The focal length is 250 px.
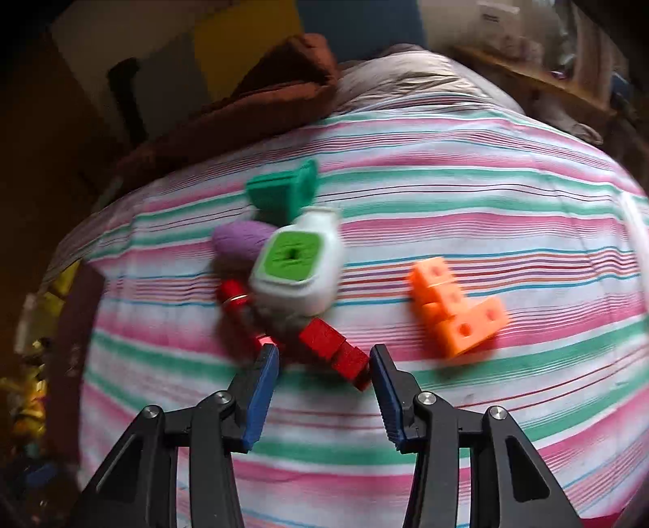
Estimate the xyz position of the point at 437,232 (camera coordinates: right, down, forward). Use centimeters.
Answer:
(8.6, -3.9, 17.0)

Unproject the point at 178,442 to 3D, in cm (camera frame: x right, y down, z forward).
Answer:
(-4.9, 5.4, 6.2)

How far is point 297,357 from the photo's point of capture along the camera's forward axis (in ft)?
0.496

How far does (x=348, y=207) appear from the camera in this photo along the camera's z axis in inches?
7.98

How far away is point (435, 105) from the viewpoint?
0.266 m

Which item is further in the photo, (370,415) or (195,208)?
(195,208)

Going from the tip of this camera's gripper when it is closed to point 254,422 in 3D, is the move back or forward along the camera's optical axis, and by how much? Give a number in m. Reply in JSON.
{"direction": "back", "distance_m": 0.056}

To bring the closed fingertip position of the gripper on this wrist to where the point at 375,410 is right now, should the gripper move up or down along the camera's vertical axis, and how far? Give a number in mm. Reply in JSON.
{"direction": "down", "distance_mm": 34}

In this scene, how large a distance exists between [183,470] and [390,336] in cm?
17.6

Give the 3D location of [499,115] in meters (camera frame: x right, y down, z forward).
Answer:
(0.251, -0.239, 0.224)

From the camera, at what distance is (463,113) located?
24.5 centimetres

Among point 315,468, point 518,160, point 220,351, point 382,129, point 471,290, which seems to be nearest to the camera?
point 315,468

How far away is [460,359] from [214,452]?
132 millimetres

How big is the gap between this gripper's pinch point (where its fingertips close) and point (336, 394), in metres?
0.028

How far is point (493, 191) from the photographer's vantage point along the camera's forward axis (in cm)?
17.5

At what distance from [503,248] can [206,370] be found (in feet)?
0.774

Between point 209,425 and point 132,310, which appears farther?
point 132,310

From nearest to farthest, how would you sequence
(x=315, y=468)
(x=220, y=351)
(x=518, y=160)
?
(x=315, y=468) → (x=220, y=351) → (x=518, y=160)

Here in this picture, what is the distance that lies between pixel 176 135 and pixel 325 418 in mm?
451

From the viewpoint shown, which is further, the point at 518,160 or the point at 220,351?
the point at 518,160

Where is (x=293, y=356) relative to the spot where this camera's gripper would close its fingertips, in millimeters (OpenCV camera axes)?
(-19, 9, 23)

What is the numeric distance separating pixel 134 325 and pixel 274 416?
176 mm

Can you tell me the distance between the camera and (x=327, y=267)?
0.136m

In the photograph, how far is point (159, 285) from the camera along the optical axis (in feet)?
0.697

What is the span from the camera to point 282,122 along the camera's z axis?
0.269m

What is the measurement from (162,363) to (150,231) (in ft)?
0.620

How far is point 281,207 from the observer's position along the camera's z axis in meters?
0.199
